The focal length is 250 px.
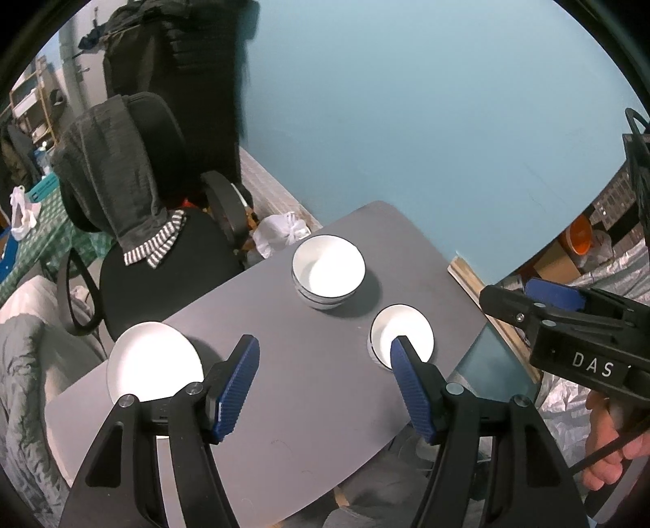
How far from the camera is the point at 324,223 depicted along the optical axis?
2.681ft

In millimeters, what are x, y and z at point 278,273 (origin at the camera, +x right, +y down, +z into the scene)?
(-77, 0, 426)

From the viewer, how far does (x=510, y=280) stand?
1.430 ft

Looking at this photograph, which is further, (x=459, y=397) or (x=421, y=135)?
(x=421, y=135)

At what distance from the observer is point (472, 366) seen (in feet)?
1.952

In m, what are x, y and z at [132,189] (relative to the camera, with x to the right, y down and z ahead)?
(-0.559, -0.247, 0.539)

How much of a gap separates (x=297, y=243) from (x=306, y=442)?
34.3 centimetres

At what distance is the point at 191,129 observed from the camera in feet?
2.448

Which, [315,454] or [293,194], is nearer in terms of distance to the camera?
[315,454]

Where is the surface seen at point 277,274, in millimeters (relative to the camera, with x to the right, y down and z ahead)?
(-80, 1, 426)

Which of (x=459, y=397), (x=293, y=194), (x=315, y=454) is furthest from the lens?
(x=293, y=194)

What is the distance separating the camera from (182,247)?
64.9 cm

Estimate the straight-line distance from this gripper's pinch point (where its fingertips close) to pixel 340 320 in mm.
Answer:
279

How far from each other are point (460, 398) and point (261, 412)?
0.325 metres

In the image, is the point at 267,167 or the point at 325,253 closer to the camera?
the point at 325,253

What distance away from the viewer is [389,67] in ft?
1.100

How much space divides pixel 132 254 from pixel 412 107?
2.676ft

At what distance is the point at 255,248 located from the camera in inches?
34.89

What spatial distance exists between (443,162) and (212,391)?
1.547 ft

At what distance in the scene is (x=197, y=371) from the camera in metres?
0.293

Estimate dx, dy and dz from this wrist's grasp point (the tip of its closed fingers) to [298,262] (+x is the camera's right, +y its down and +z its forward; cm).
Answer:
(-3.9, -5.3, 25.6)

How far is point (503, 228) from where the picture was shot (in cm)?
35.4

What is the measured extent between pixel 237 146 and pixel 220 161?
104 millimetres

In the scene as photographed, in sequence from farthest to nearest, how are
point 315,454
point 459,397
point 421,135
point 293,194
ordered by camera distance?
1. point 293,194
2. point 421,135
3. point 315,454
4. point 459,397

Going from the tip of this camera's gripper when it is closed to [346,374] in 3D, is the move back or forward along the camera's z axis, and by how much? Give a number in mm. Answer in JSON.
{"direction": "forward", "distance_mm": 233}

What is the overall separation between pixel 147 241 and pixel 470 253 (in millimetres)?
848

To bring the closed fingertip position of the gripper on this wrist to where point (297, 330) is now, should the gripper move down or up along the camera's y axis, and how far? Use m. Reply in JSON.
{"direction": "down", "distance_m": 0.054}
